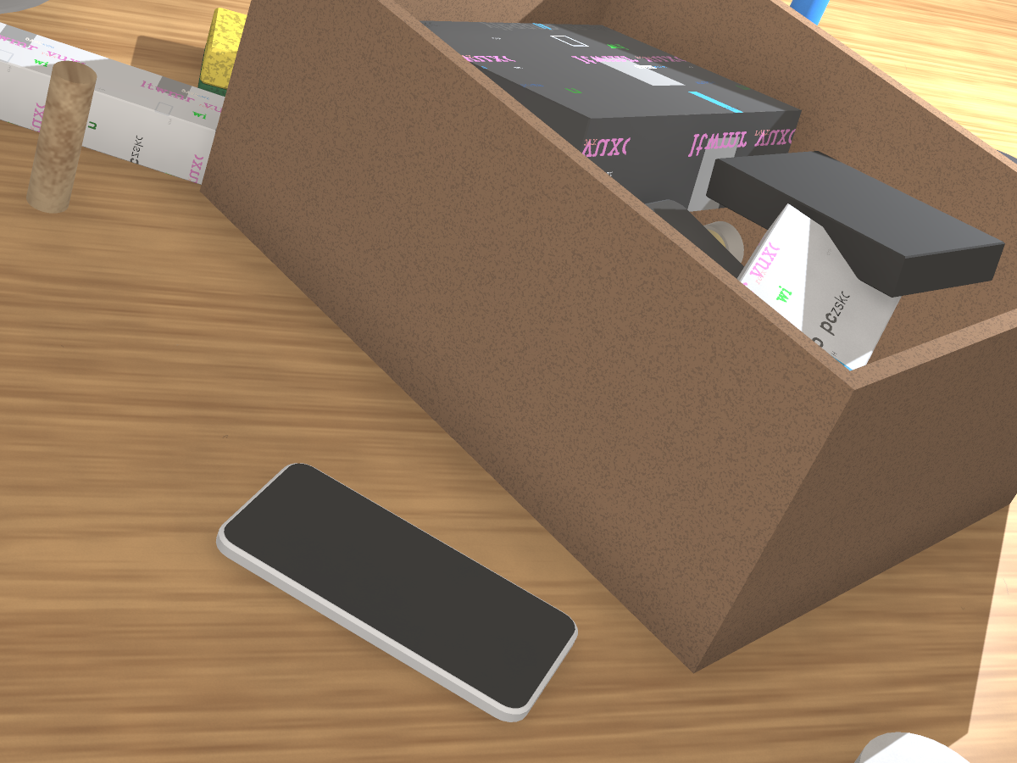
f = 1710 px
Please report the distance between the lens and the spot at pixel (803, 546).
Around 30.6 inches
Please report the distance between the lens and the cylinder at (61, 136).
Around 34.6 inches
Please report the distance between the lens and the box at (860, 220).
Around 34.4 inches
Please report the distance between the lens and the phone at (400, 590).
Around 29.7 inches
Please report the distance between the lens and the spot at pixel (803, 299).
Around 33.1 inches
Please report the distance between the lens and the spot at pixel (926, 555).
Around 36.4 inches
